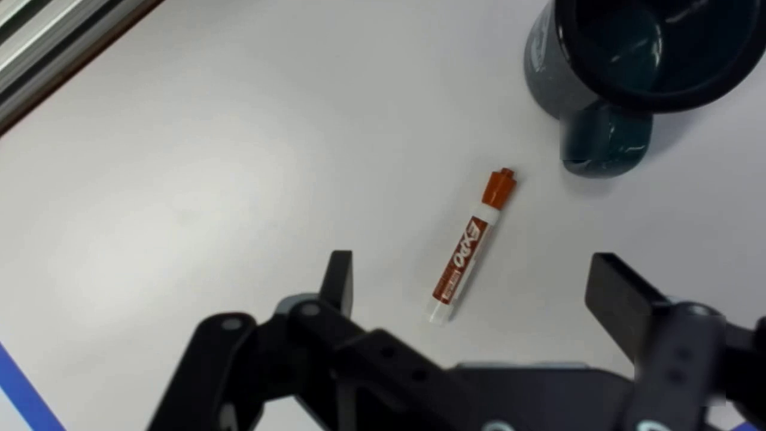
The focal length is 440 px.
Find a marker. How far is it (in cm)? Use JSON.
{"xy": [467, 249], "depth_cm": 31.7}
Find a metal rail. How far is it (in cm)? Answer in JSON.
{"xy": [47, 54], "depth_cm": 32.0}
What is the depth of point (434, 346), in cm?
33.3
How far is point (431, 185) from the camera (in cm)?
32.3
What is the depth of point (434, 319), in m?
0.327
